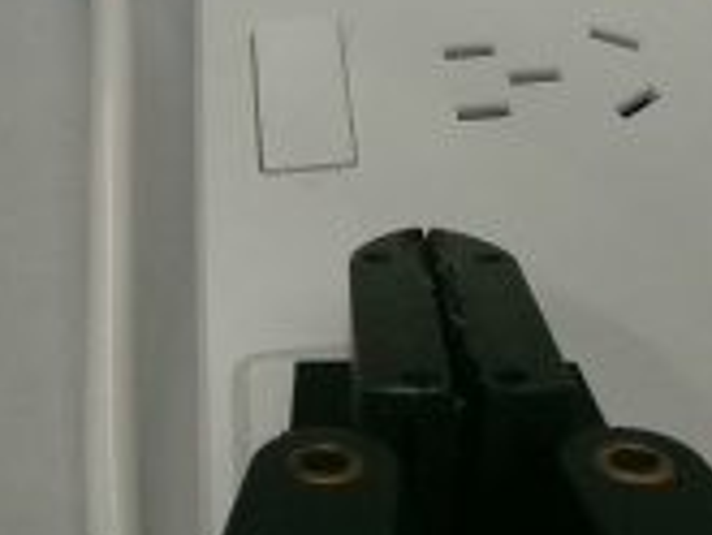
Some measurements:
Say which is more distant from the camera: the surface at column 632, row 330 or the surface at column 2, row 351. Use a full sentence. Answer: Between the surface at column 632, row 330 and the surface at column 2, row 351, the one lying at greater depth is the surface at column 2, row 351.
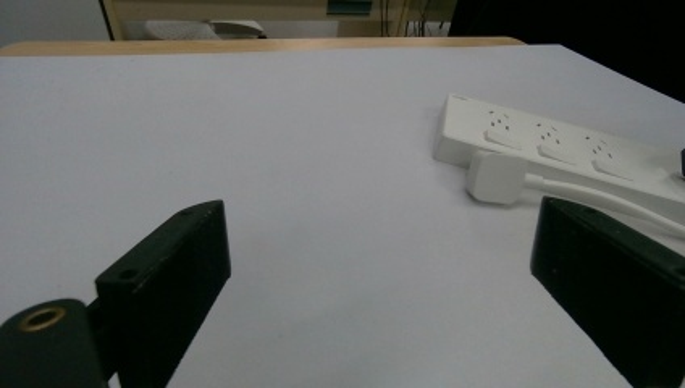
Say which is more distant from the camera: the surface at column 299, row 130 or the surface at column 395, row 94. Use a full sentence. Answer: Between the surface at column 299, row 130 and the surface at column 395, row 94, the one lying at greater depth is the surface at column 395, row 94.
